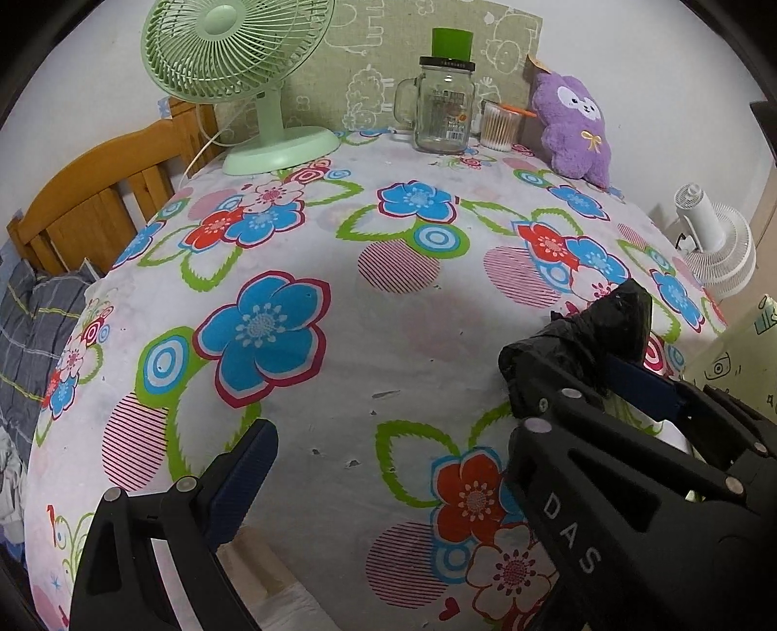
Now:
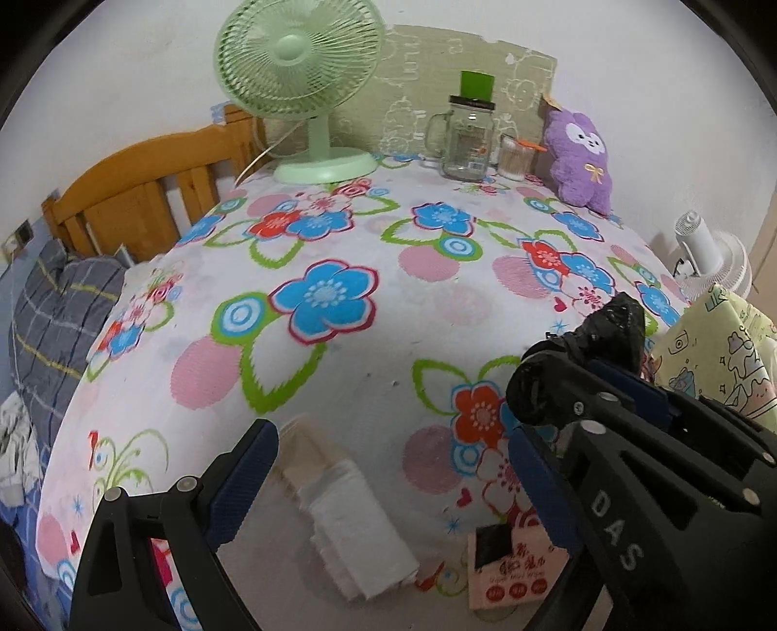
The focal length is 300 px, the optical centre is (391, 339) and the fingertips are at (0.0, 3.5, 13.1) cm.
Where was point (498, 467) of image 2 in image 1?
[494, 567]
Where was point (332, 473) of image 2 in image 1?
[276, 601]
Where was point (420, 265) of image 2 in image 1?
[387, 269]
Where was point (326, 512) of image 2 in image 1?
out of view
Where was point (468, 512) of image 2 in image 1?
[453, 624]
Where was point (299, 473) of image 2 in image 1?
[241, 593]
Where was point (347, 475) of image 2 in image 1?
[295, 604]
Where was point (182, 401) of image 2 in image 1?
[115, 479]
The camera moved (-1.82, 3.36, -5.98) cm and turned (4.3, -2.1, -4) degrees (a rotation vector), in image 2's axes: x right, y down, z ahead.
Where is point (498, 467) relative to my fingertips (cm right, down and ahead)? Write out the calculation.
Match in image 1: (494, 567)
Lens distortion: too large to triangulate
Depth ≈ 14.1 cm
Right of the camera ≈ 5.6 cm
Down from the camera ≈ 6.8 cm
Offset = (right, down, depth) − fingertips = (5.6, 6.8, 14.1) − (0.0, 3.5, 13.1) = (5.6, 3.3, 1.0) cm
Between the fingers? no
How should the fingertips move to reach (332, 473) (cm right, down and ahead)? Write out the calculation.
Match in image 1: (276, 601)
Lens distortion: too large to triangulate
Depth ≈ 12.4 cm
Right of the camera ≈ -2.7 cm
Down from the camera ≈ 6.1 cm
Offset = (right, down, depth) − fingertips = (-2.7, 6.1, 12.4) − (0.0, 3.5, 13.1) = (-2.7, 2.6, -0.7) cm
Between the fingers? no
